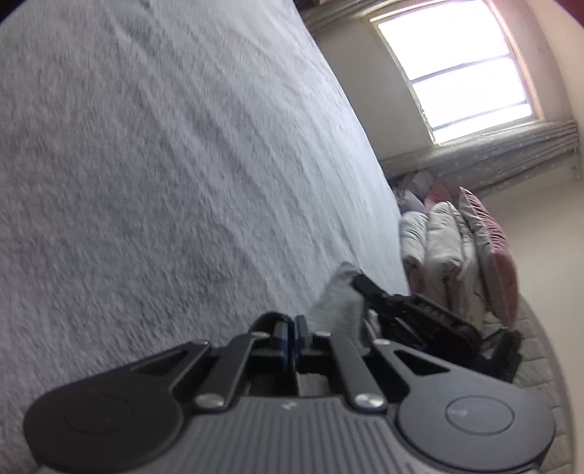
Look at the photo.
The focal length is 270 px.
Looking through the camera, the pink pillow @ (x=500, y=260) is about 28 in away.
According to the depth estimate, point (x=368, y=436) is 2 in from the camera.
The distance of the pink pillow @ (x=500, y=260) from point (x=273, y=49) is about 35 in.
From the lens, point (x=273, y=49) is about 16 in away.
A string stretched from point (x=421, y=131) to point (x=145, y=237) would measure 102 in.
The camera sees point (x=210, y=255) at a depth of 6 in.
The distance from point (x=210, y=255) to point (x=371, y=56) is 100 in.
